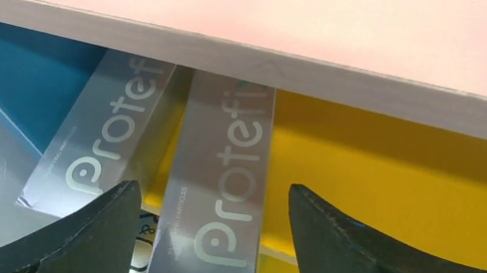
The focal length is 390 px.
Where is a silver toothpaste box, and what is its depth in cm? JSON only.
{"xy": [203, 262], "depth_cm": 15.1}
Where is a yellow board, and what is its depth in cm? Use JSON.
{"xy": [456, 195], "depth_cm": 19.2}
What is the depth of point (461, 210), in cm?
18.8
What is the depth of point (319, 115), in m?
0.226
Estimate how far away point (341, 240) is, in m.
0.089
